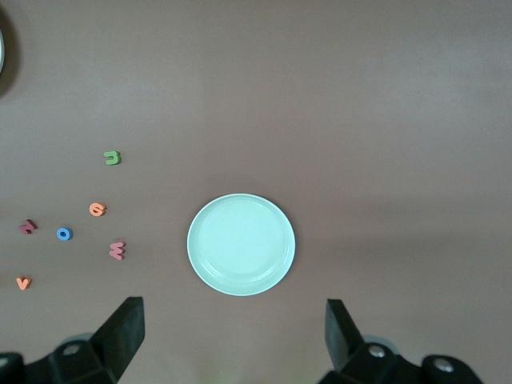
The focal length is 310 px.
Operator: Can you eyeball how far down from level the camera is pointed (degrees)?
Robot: Approximately 80°
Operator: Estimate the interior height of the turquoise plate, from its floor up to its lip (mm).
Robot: Approximately 19 mm
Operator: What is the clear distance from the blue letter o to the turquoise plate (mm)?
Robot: Approximately 227 mm
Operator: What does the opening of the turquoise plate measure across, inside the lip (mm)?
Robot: Approximately 187 mm
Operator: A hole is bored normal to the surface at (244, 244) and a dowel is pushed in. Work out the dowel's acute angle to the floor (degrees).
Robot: Approximately 90°
